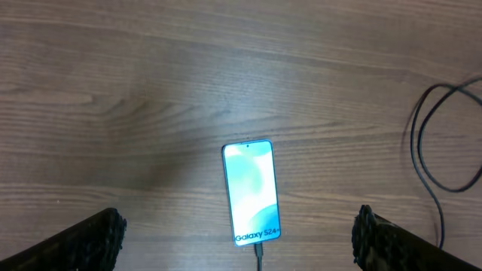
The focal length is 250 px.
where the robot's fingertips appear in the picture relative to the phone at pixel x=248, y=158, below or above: below
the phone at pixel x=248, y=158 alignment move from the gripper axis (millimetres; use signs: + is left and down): -12, 119
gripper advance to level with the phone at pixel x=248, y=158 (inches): 10
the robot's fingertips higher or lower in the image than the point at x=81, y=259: higher
